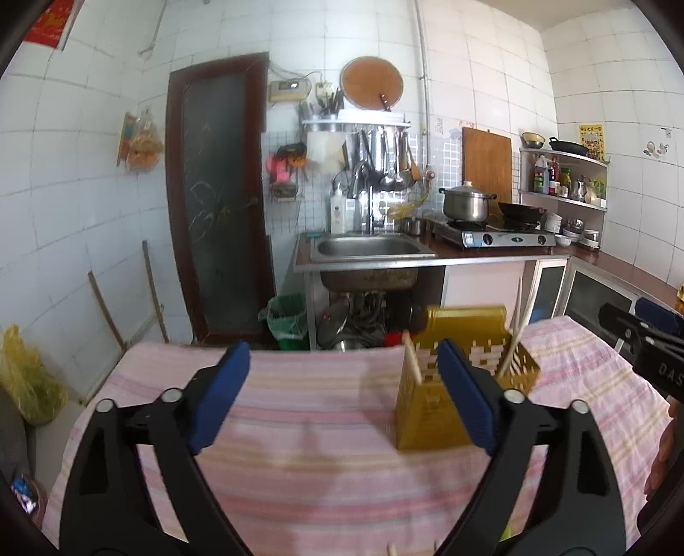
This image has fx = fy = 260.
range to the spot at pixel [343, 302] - 1.5 metres
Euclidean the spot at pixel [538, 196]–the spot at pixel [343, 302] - 1.6 metres
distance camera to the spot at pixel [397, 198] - 1.5 metres
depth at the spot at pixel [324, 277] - 1.1 metres
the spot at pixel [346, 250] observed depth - 1.2 metres
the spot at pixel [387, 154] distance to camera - 1.3 metres
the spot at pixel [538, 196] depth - 1.5 metres
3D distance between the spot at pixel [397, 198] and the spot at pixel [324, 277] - 0.7 metres
